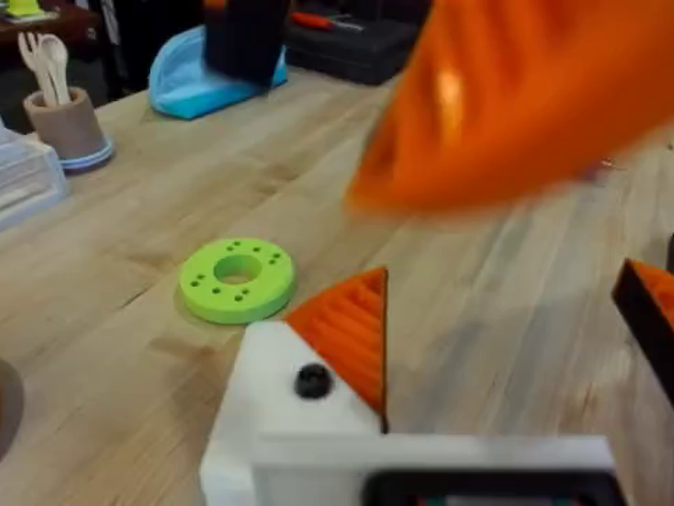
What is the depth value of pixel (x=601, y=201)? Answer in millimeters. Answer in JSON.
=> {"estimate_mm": 551}
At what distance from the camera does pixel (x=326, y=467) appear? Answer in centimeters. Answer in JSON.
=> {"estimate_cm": 12.8}
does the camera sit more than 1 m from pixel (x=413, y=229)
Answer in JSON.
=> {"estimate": false}
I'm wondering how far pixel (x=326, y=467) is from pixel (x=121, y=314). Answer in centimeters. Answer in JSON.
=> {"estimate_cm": 31.5}
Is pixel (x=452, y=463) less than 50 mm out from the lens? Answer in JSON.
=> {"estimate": false}
